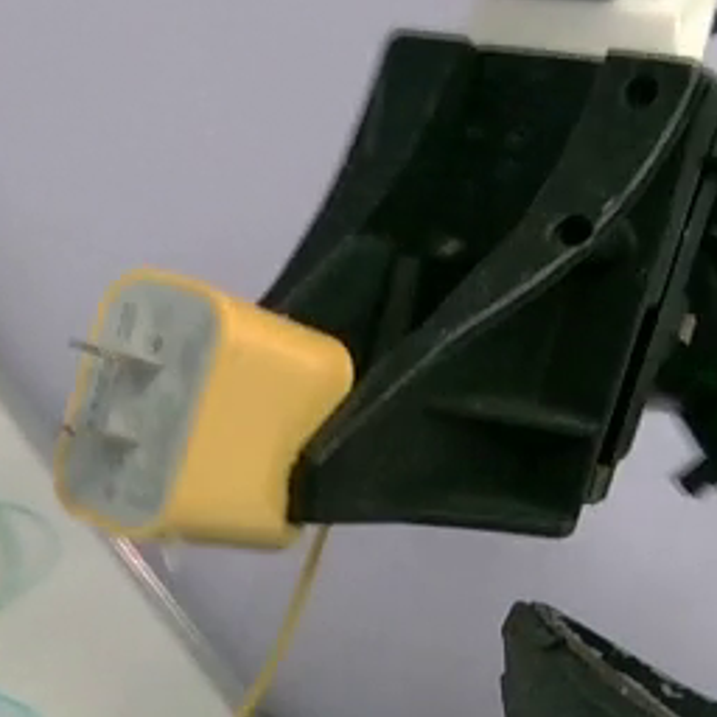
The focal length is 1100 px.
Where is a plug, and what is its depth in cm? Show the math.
Location: (186, 413)
Edge pixels: (151, 538), (238, 301)
Size in pixels = √((238 − 151)² + (538 − 301)²) = 252 px
Actual size ≈ 4.1 cm
Distance = focal length × actual size ÷ size in pixels = 1100 × 4.1 ÷ 252 = 17.9 cm
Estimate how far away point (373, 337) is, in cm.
22.3
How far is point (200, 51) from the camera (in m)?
0.841
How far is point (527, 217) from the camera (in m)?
0.221
